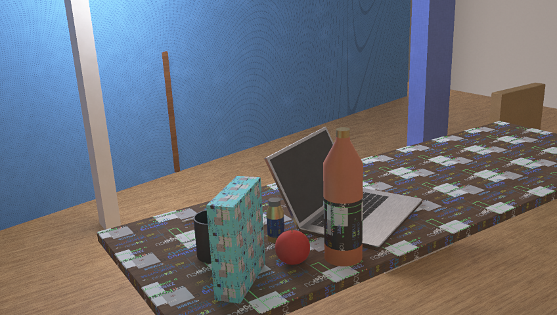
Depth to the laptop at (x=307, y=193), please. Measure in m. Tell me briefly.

The laptop at (x=307, y=193) sits about 1.48 metres away.

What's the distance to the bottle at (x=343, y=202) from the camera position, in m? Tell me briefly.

Maybe 1.19 metres.

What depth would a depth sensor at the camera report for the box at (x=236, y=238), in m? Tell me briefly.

1.07 metres, roughly.

